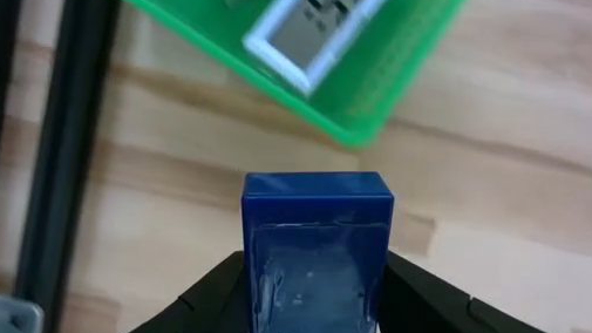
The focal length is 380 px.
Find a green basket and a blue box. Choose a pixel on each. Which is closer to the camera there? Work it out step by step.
Green basket: pixel (348, 107), depth ~ 20.8 cm
Blue box: pixel (317, 213), depth ~ 8.1 cm
Depths: 8.1 < 20.8
Closer: blue box
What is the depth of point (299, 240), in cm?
8.3
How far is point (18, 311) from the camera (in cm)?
20.3
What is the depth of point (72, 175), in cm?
20.7
